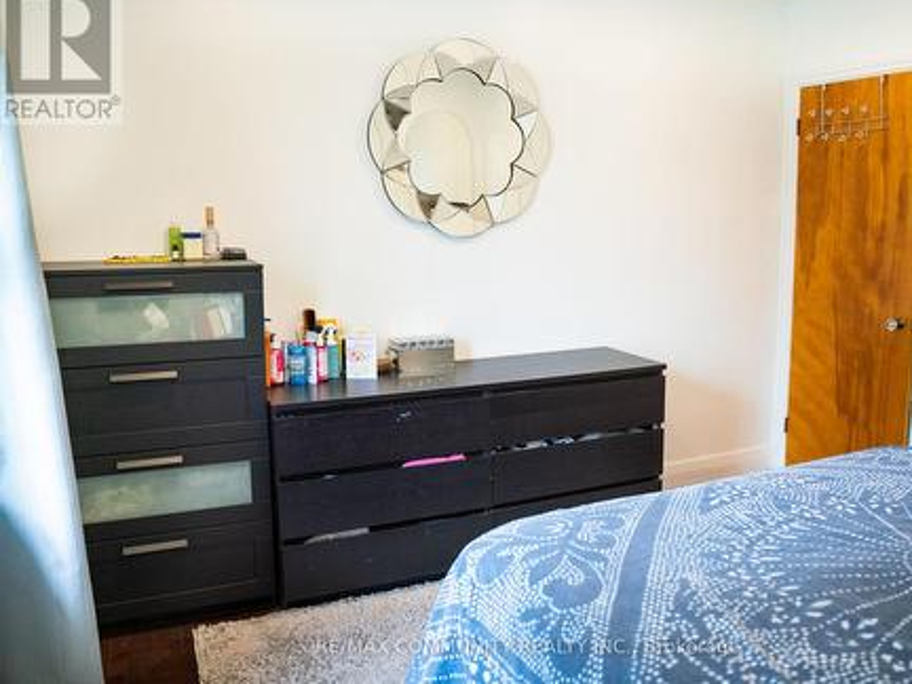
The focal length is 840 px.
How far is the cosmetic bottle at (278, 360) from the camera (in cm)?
306.1
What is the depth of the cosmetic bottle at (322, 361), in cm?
313.9
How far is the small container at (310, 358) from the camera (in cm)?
309.0
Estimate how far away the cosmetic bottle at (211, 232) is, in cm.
298.2
